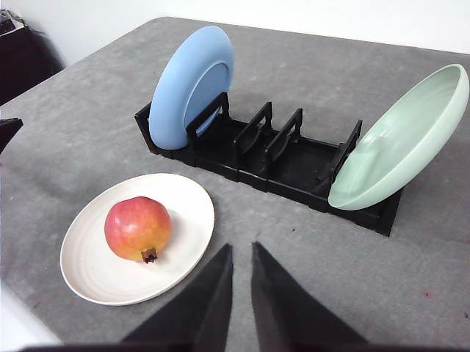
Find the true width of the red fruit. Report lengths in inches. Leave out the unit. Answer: 3.1
